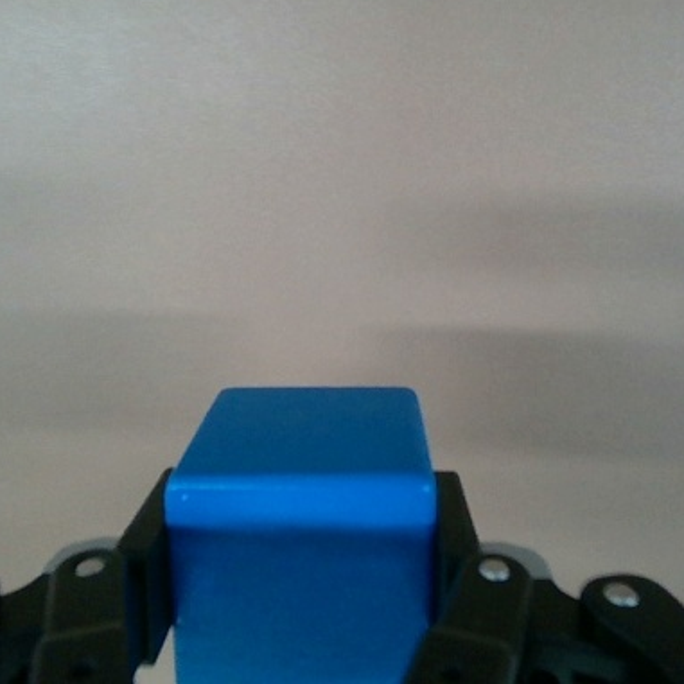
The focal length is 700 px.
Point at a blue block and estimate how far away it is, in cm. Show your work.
Position in the image: (304, 487)
Edges: (169, 535), (433, 535)
Size in pixels = 433 - 169 = 264 px
True size ≈ 4.9 cm
Depth = focal length · true size / size in pixels = 700 · 4.9 / 264 = 13.0 cm
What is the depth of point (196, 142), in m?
0.29
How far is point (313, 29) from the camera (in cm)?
28.4
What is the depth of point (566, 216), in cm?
29.5
